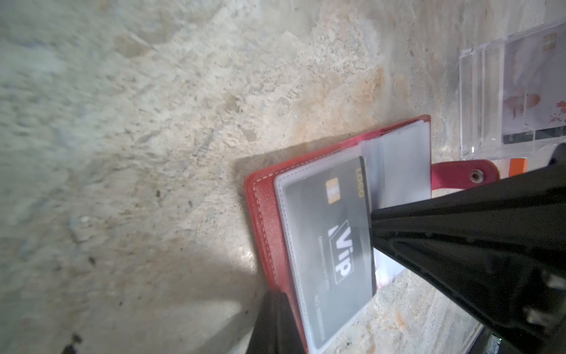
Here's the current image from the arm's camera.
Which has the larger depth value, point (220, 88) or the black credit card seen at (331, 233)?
the black credit card seen at (331, 233)
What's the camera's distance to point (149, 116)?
6.5 centimeters
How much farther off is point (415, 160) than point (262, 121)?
5.5 centimeters
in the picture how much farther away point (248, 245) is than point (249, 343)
2.5 centimeters
